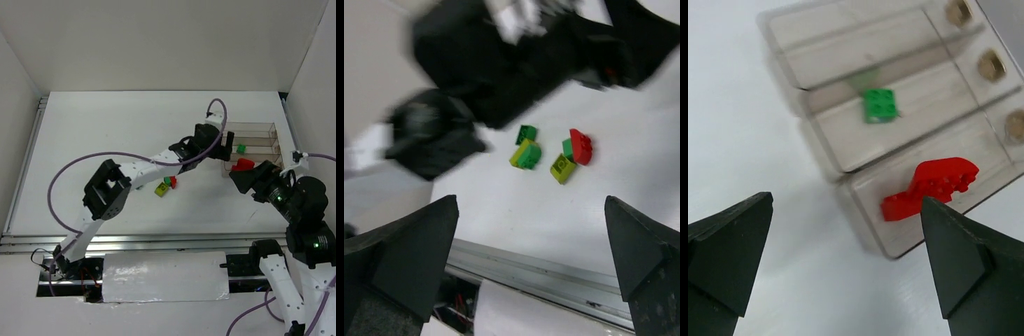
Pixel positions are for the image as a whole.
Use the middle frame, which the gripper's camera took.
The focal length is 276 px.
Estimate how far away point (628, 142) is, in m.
0.437
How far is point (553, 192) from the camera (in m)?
0.521
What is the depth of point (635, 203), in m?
0.405
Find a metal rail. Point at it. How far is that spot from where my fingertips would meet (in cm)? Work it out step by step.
Where the fingertips would meet: pixel (530, 201), depth: about 14.9 cm
Metal rail: pixel (543, 273), depth: about 49.9 cm
Ahead = object depth - fingertip depth = 49.9 - 14.9 = 35.0 cm
Right of the fingertips: about 0.9 cm
Down from the fingertips: about 17.6 cm
Total distance = sqrt(ahead^2 + right^2 + down^2) = sqrt(35.0^2 + 0.9^2 + 17.6^2) = 39.2 cm
